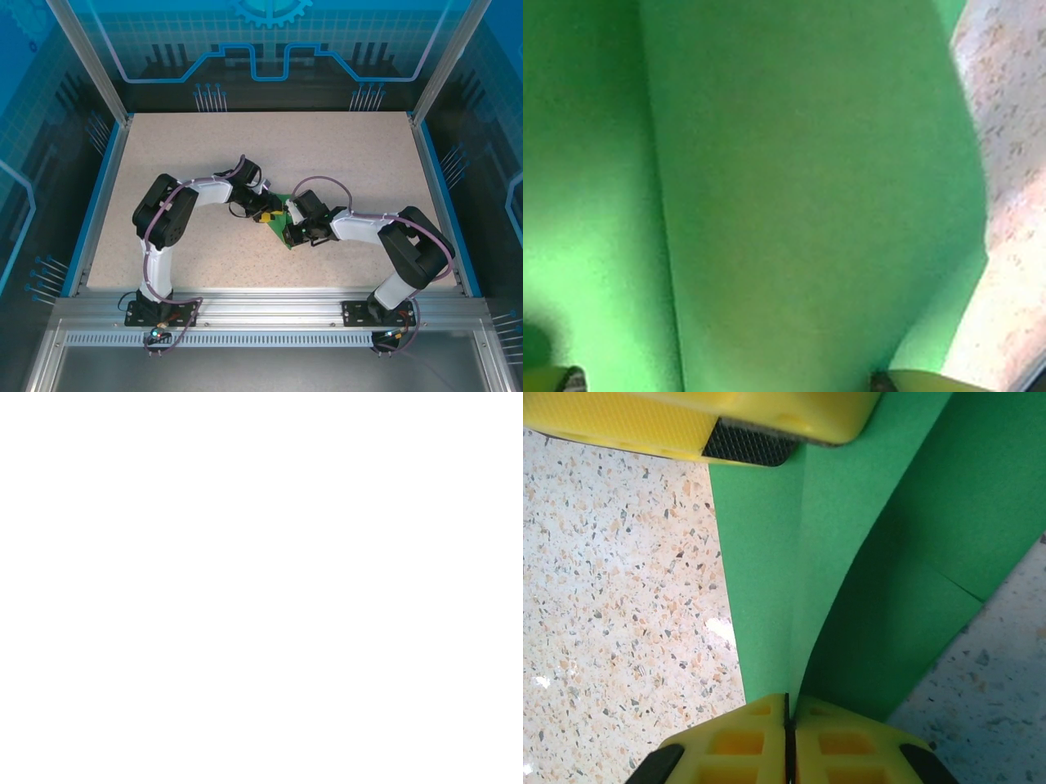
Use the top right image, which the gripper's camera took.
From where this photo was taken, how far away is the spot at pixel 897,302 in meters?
0.096

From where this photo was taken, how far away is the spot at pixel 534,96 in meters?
0.070

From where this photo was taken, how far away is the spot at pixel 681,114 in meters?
0.081

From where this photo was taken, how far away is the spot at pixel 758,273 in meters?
0.092

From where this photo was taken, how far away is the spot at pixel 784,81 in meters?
0.076

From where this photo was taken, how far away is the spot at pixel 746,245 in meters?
0.090

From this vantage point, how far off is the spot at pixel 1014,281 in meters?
0.290

